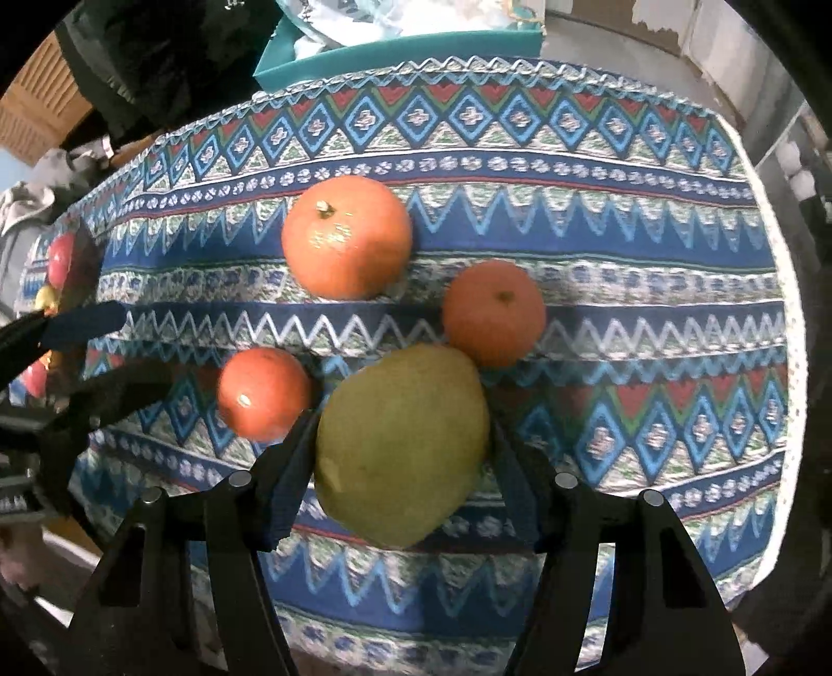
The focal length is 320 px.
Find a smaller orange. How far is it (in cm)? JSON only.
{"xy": [492, 308], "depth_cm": 12.3}
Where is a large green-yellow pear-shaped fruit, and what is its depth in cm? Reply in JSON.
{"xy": [403, 430], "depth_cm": 9.0}
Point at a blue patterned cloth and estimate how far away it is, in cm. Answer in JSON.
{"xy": [665, 372], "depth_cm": 13.3}
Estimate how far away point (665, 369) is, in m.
0.134
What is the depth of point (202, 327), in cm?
18.8
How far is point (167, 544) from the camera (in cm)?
5.0
